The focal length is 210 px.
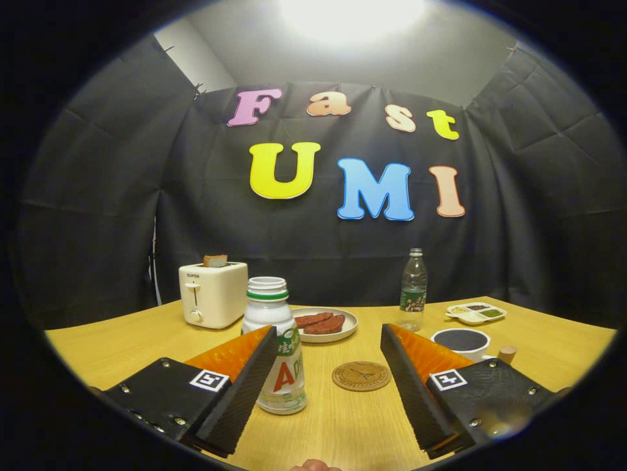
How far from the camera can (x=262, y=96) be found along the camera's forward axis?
0.892 meters

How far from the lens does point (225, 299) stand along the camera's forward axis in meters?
0.435

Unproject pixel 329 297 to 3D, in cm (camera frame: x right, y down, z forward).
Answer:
(5.8, 27.3, 78.6)

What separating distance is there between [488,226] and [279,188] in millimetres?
954

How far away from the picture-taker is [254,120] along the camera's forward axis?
87.2cm

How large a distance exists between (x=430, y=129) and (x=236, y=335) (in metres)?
1.230

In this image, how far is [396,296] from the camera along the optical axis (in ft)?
2.531

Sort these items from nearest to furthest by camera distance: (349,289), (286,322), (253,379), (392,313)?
(253,379) < (286,322) < (392,313) < (349,289)

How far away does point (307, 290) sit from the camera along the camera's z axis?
0.793 meters

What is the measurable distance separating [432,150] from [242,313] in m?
1.068

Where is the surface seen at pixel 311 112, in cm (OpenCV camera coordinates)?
(-2.5, -67.3, 86.5)

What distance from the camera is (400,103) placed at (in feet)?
2.824

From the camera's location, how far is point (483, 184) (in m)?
0.767

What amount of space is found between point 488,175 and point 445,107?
0.538 meters

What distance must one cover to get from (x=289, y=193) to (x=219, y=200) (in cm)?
30.0

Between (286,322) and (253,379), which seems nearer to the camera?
(253,379)

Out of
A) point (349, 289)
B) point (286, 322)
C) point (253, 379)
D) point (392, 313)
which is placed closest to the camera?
point (253, 379)

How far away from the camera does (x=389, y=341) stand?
0.379ft

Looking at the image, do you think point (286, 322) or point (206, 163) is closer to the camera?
point (286, 322)

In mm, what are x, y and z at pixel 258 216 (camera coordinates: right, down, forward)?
(-216, -85, 824)

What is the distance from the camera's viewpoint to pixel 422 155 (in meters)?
0.823

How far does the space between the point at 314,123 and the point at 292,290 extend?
0.827 m

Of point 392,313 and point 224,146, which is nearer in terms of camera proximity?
point 392,313
